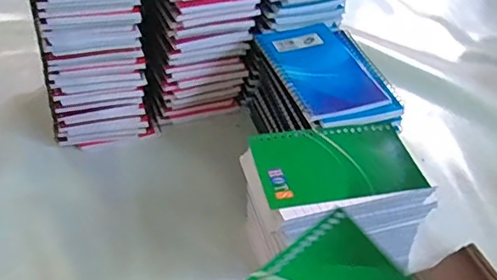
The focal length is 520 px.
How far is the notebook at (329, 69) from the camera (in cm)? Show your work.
Opposite edges: (255, 37), (402, 113)
Actual span ≈ 15.7 cm
Apparent span = sqrt((402 - 255)^2 + (113 - 37)^2) = 165 px
Depth = focal length * actual span / apparent span = 520 * 15.7 / 165 = 49.5 cm
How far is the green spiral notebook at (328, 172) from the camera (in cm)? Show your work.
Opposite edges: (257, 175), (410, 155)
Actual span ≈ 12.3 cm
Apparent span = sqrt((410 - 257)^2 + (175 - 155)^2) = 154 px
Depth = focal length * actual span / apparent span = 520 * 12.3 / 154 = 41.5 cm
